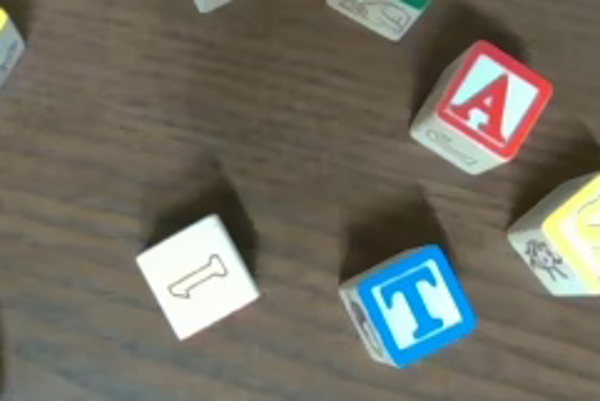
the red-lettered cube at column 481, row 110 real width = 3 cm
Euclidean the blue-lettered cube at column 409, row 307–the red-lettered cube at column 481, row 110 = 7 cm
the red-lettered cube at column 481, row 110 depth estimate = 26 cm
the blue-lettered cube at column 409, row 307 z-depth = 26 cm
